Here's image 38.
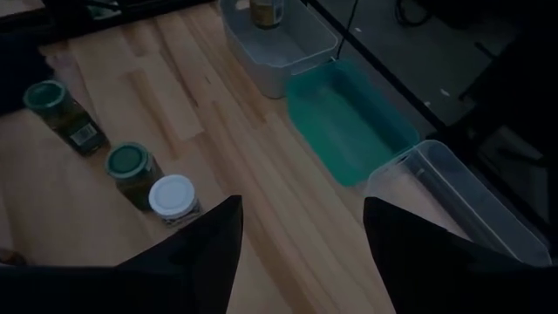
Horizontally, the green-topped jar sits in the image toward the left.
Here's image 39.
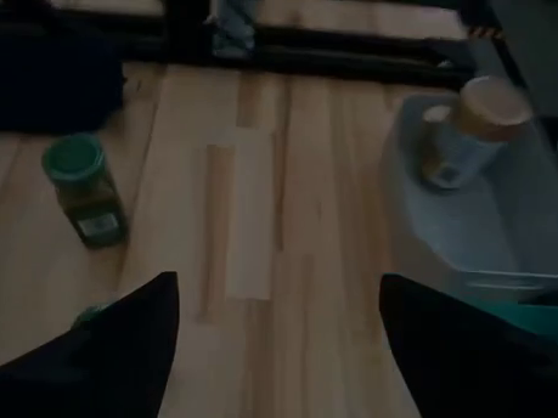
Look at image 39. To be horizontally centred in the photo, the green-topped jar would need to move right.
